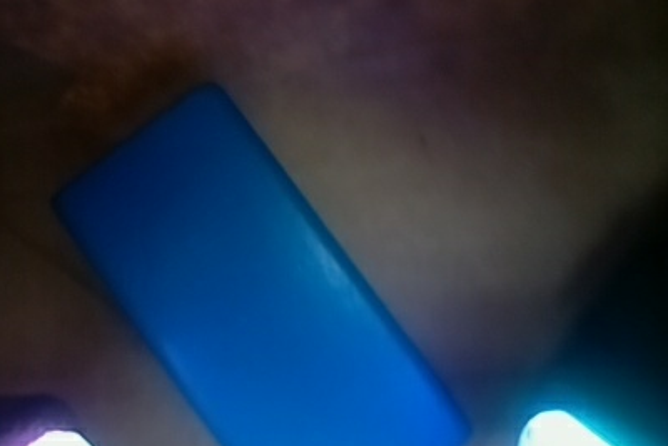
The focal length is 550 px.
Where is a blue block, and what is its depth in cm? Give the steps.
Pixel: (206, 243)
Edges: (176, 381), (344, 257)
Apparent size = sqrt((344 - 176)^2 + (381 - 257)^2) = 209 px
True size ≈ 3.5 cm
Distance = focal length * true size / apparent size = 550 * 3.5 / 209 = 9.2 cm
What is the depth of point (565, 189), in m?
0.10
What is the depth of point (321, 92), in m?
0.10
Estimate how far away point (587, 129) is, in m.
0.10
